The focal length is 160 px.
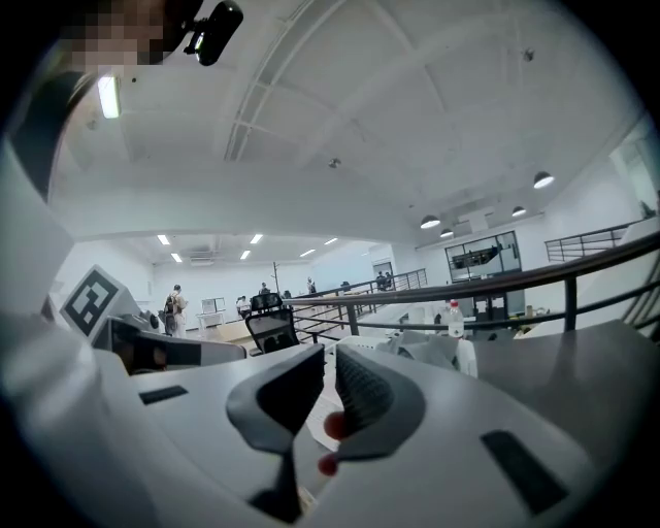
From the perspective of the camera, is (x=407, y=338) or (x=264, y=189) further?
(x=264, y=189)

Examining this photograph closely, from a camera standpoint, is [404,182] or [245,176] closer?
[245,176]

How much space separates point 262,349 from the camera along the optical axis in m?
1.38

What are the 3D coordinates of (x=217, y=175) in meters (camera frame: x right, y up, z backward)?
(-1.796, 1.445, -1.938)

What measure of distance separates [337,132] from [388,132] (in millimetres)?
954

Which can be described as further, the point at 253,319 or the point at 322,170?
the point at 322,170

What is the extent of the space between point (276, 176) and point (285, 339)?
2708 millimetres

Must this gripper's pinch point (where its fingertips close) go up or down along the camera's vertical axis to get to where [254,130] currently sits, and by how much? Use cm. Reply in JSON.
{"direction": "up", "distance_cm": 215.2}

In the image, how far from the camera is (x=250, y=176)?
2.27 m

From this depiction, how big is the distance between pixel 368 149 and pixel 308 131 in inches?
49.56

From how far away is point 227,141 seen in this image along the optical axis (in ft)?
5.52

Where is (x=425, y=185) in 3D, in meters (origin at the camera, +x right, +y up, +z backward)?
(2.625, 2.275, -3.647)

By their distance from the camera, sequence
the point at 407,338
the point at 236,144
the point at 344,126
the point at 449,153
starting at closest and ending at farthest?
the point at 407,338
the point at 236,144
the point at 344,126
the point at 449,153

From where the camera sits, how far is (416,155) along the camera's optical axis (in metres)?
2.75

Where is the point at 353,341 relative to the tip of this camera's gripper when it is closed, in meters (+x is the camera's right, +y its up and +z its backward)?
(0.080, -0.191, -0.370)

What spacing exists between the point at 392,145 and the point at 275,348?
3917 millimetres

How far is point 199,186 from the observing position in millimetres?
1770

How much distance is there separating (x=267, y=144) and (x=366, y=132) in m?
1.77

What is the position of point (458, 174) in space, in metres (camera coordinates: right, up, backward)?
(3.429, 2.482, -3.129)

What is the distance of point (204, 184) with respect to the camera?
5.971ft

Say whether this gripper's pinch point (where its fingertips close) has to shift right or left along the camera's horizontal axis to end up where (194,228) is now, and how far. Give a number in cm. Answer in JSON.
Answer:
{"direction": "left", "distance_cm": 187.3}

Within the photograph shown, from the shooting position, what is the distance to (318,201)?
3.11 metres

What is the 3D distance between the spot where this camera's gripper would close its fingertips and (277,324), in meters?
1.70

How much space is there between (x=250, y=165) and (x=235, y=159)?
273 mm

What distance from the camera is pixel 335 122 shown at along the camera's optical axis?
198.9 cm

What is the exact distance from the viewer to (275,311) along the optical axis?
165.7 centimetres

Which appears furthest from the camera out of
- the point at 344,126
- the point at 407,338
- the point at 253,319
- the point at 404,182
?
the point at 404,182
